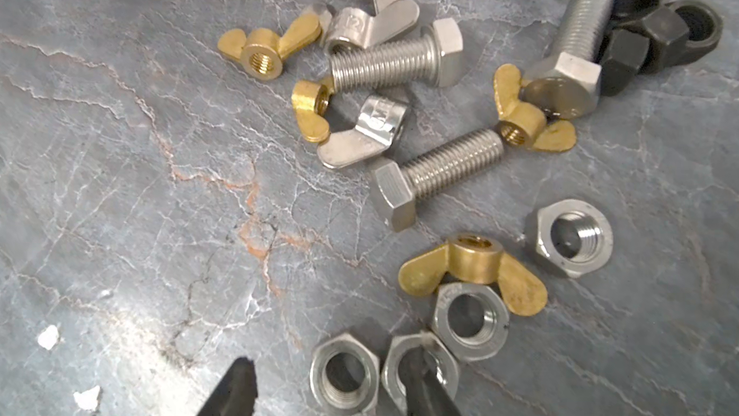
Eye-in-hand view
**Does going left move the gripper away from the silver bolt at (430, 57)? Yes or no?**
yes

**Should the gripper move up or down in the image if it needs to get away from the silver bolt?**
down

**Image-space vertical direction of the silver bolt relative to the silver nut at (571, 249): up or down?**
up

